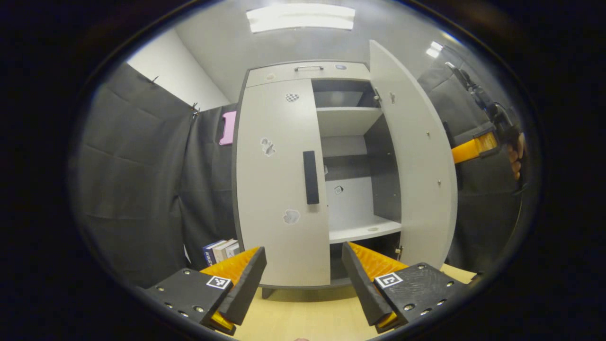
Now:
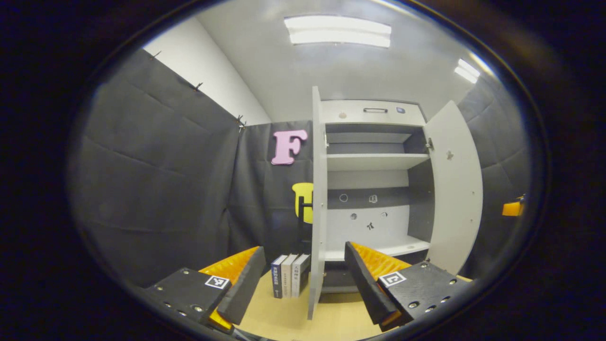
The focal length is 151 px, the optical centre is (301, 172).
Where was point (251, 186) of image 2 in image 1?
[201, 170]
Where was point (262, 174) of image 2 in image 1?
[210, 157]
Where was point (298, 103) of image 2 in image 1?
hidden
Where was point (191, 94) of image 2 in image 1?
[147, 87]
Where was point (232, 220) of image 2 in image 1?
[186, 208]
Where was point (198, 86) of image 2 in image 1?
[154, 79]
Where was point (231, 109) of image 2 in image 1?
[186, 97]
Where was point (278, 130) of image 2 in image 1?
[227, 112]
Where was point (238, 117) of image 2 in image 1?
[193, 105]
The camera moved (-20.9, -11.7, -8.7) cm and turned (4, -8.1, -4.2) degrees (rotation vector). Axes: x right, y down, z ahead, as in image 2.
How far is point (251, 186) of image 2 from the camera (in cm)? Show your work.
Same point in image 1: (201, 170)
Lens distortion: too large to triangulate
Estimated depth ≈ 110.0 cm
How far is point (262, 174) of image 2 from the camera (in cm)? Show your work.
Same point in image 1: (210, 157)
Lens distortion: too large to triangulate
Estimated depth ≈ 114.3 cm
